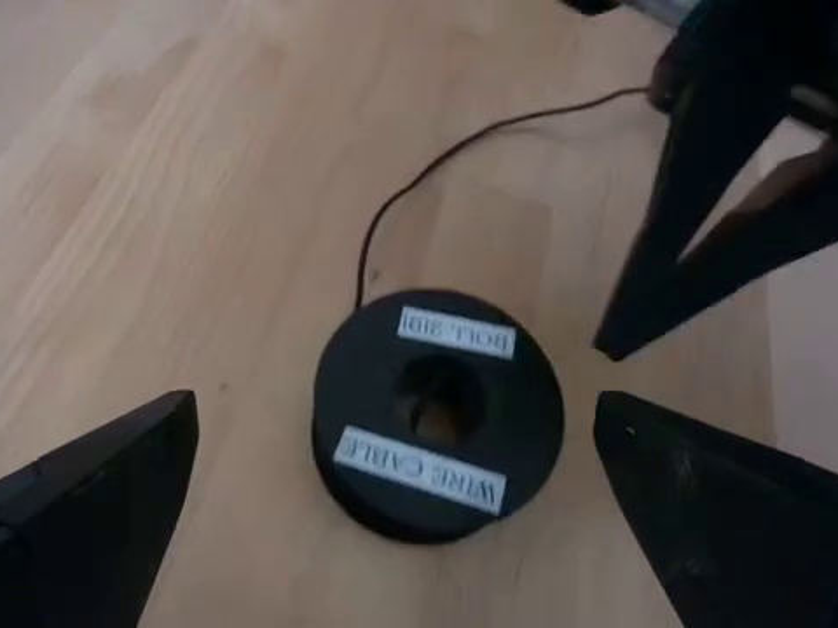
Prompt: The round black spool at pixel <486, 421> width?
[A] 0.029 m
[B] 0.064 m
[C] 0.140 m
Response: B

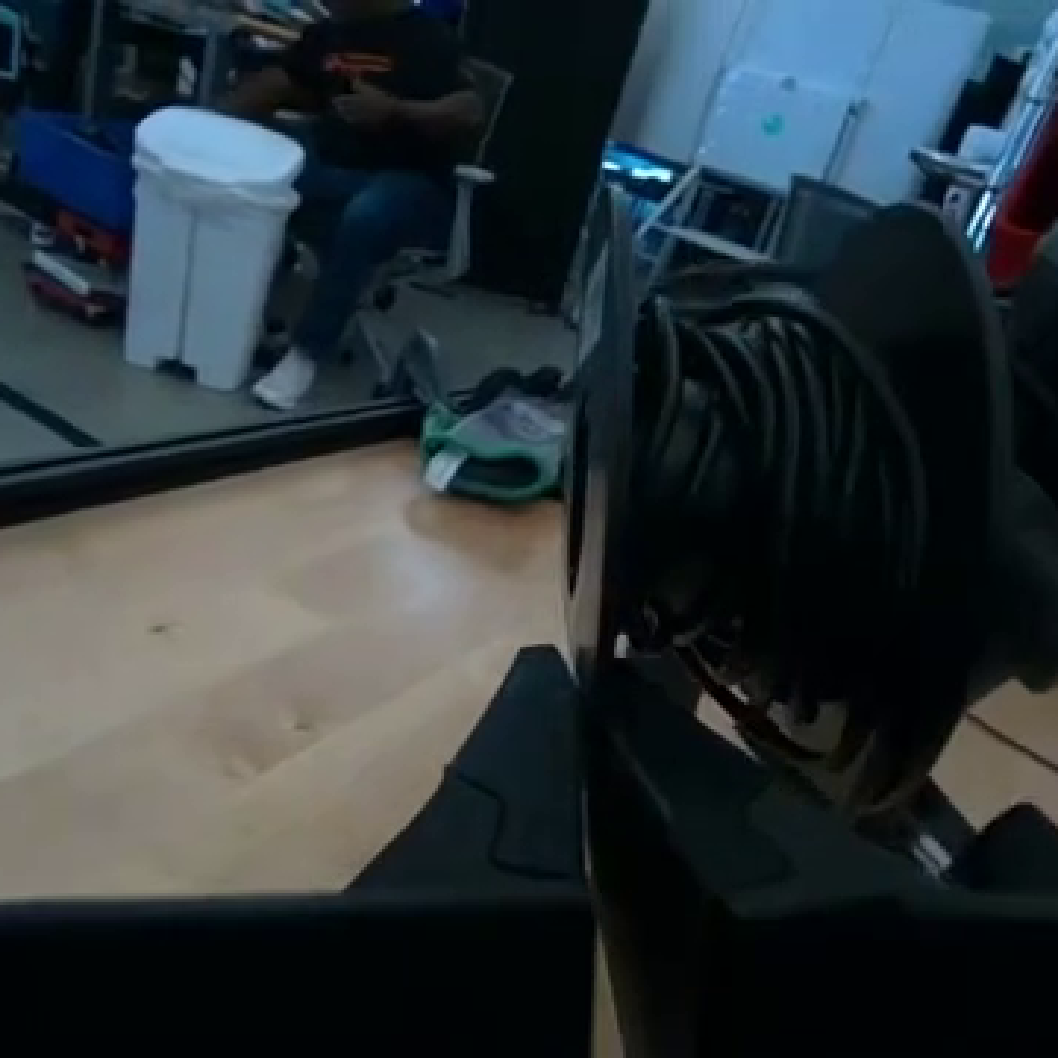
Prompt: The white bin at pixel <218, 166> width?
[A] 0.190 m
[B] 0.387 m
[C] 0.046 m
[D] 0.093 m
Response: B

